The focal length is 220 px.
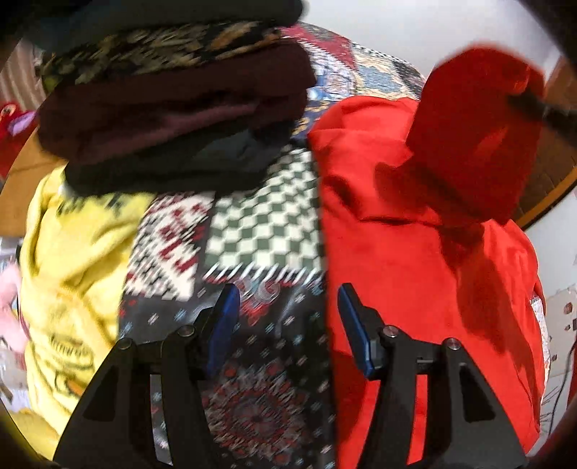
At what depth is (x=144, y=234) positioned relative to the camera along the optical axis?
0.18m

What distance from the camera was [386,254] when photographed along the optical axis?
0.17 meters

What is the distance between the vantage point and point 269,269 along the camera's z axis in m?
0.20

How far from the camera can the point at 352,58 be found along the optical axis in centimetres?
45.2

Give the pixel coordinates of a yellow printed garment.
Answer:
[72,252]

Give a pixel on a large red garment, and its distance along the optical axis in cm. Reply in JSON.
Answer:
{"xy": [414, 252], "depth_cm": 17.6}

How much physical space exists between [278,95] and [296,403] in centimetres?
27.3

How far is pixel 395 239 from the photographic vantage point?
183 millimetres

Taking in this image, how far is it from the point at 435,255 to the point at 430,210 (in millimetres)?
51

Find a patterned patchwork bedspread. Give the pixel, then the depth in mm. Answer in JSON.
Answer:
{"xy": [260, 235], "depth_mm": 210}

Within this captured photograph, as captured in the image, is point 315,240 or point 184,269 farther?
point 315,240

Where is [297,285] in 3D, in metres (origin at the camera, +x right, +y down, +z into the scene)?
(0.008, 0.046, 0.193)

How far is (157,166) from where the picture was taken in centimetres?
18.8

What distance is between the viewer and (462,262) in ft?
0.57

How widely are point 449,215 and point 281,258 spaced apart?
0.609 feet

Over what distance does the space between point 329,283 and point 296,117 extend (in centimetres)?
19.8

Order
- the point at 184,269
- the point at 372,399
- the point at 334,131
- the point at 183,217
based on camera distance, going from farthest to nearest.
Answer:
the point at 334,131 > the point at 183,217 > the point at 184,269 > the point at 372,399

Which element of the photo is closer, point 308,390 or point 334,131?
point 308,390

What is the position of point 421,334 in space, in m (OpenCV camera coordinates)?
(0.106, 0.080, 0.138)

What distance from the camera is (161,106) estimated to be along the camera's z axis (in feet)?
0.47
